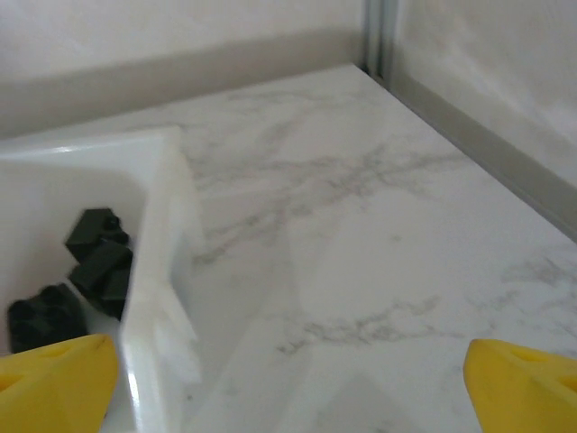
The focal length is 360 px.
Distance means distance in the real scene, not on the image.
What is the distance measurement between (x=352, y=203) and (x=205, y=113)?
22.0 centimetres

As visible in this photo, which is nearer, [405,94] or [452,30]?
[452,30]

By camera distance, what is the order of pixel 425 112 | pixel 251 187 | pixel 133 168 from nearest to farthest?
pixel 133 168 → pixel 251 187 → pixel 425 112

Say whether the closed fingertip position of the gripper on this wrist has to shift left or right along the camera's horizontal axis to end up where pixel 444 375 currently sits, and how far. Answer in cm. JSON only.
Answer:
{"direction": "right", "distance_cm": 7.8}

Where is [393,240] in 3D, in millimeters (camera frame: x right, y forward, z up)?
(72, 243, -14)

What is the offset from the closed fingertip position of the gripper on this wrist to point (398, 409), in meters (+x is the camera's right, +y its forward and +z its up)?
(0.052, 0.074, -0.054)

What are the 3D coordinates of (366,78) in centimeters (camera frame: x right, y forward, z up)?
(9.5, 43.1, 17.1)

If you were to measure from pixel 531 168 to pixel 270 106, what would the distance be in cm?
26.2

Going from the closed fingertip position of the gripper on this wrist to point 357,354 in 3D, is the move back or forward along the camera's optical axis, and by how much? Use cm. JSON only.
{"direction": "forward", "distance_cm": 9.5}

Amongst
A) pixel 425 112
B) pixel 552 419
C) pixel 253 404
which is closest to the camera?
pixel 552 419

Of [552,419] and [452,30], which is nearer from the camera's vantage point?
[552,419]

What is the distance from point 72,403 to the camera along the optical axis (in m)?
0.077

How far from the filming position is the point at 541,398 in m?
0.066

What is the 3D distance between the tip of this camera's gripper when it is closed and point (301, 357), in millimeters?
104

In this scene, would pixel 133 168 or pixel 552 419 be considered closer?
pixel 552 419

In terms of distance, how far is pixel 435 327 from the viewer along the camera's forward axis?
7.70 inches

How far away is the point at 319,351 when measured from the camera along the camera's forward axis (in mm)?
191

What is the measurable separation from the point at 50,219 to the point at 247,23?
0.311 m

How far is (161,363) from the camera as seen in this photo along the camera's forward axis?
12.8 centimetres

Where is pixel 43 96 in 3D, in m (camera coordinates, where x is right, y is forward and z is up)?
(-0.277, 0.398, 0.139)

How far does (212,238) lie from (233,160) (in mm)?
99

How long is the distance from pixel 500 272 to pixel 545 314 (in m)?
0.032

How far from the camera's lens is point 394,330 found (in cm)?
19.6

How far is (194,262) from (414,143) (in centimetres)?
22.0

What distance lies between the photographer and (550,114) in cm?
27.0

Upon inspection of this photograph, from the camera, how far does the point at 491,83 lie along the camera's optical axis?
31.5 centimetres

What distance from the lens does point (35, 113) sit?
40.6cm
